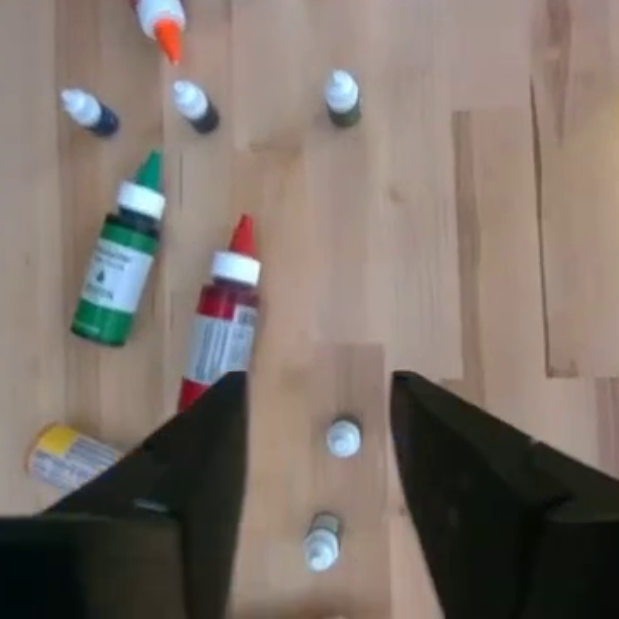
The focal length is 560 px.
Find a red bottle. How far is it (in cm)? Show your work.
Location: (220, 351)
Opposite edges: (198, 310), (255, 322)
Size in pixels = √((255 − 198)² + (322 − 310)²) = 58 px
Physical size ≈ 3.3 cm
Distance from the camera = focal length × physical size / size in pixels = 560 × 3.3 / 58 = 31.9 cm
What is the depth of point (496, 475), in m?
0.07
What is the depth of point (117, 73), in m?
0.37
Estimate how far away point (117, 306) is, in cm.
32.6
